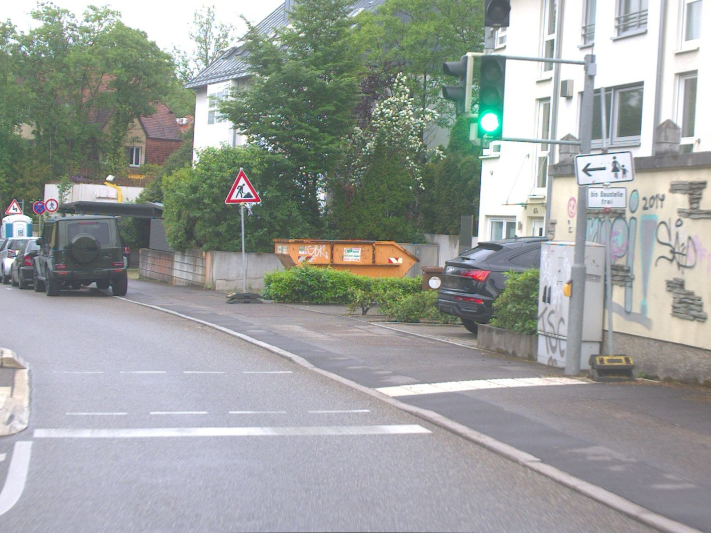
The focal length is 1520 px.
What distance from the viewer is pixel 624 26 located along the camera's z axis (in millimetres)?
32797

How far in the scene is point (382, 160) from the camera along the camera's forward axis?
44.2m

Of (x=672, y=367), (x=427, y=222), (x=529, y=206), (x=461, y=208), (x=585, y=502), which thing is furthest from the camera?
(x=427, y=222)

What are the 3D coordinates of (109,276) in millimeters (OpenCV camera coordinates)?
(-6112, 256, 37867)

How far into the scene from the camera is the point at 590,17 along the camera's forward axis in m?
34.6

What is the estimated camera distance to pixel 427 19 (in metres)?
50.8

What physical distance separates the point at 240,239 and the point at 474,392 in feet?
87.5

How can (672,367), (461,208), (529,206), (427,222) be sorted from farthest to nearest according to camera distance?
1. (427,222)
2. (461,208)
3. (529,206)
4. (672,367)

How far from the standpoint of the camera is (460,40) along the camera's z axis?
5004 centimetres

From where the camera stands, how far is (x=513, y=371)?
17285 millimetres

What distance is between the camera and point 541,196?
3688cm

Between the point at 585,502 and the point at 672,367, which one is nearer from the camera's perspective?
the point at 585,502

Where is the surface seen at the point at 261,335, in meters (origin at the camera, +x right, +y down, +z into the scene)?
(-1.45, 1.05, 23.38)

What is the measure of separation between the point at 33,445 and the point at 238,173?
29.3 meters

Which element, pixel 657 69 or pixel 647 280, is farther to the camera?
pixel 657 69

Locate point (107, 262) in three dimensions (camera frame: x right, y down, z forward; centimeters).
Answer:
(-609, -11, 3735)

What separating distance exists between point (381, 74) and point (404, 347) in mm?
31192

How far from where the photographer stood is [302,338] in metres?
23.0

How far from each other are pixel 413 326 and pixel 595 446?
1506 centimetres

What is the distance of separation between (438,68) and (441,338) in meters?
27.5

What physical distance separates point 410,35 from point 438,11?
3474mm

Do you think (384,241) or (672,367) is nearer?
(672,367)

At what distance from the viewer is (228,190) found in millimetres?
40313
